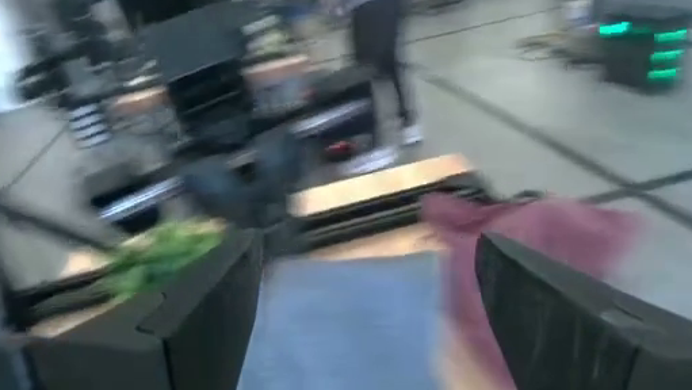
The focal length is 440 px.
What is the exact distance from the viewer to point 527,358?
0.09 meters

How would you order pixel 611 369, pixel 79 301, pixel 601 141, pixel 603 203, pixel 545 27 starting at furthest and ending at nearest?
pixel 545 27, pixel 601 141, pixel 603 203, pixel 79 301, pixel 611 369

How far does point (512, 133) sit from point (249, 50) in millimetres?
2901

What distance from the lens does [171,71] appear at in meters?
0.23

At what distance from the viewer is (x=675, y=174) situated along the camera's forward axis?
221.7 centimetres

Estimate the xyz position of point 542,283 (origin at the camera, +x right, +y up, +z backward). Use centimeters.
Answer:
(3.6, -1.6, -8.3)

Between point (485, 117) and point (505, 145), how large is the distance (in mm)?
481

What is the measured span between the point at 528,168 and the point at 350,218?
2.04 metres

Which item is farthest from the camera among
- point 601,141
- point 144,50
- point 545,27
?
point 545,27

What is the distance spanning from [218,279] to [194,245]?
0.44 m

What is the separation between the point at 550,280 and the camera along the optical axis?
82 mm

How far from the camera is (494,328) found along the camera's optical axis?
0.330 feet

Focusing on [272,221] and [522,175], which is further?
[522,175]

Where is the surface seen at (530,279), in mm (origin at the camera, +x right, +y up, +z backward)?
(35, -16, -87)

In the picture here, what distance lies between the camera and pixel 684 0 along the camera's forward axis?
2.89m

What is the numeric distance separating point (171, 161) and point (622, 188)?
241.3 centimetres

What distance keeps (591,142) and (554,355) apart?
115.01 inches

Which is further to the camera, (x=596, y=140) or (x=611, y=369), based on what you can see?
(x=596, y=140)

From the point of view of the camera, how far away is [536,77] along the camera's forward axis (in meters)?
3.70

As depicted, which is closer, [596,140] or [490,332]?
[490,332]

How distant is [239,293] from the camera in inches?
3.40

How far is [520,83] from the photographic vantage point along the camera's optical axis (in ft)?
11.96

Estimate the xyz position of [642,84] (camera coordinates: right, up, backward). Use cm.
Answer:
(205.1, 76.6, -309.4)
